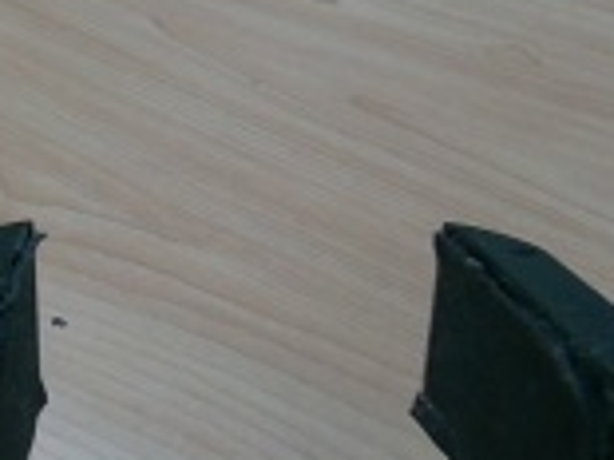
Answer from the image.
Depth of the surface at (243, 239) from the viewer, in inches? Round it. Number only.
10
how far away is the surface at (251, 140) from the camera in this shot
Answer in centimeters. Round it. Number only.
30
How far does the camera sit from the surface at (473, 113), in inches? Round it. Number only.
12
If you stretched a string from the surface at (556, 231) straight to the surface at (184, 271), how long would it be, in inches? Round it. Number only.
4
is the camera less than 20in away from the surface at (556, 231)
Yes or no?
Yes
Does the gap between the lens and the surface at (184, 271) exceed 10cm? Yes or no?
Yes
